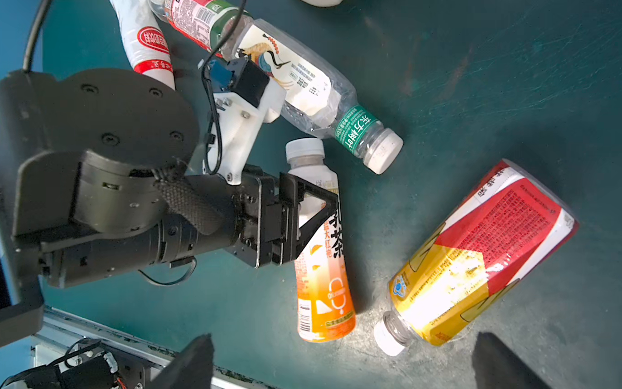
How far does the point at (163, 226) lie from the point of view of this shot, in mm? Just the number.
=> 209
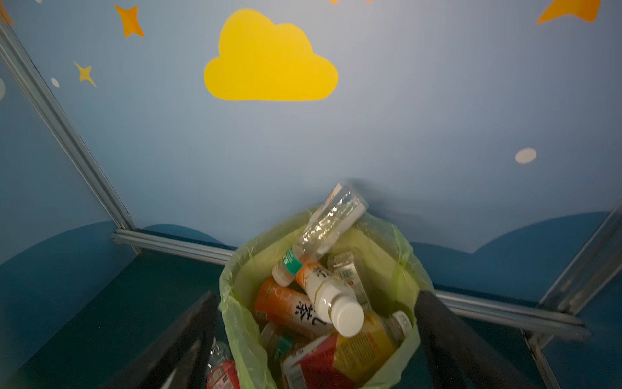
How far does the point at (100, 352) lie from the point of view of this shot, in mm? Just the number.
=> 531
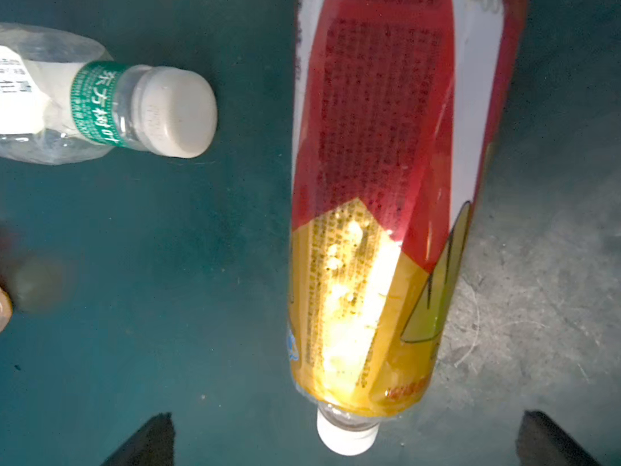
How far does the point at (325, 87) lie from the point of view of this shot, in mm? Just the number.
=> 106
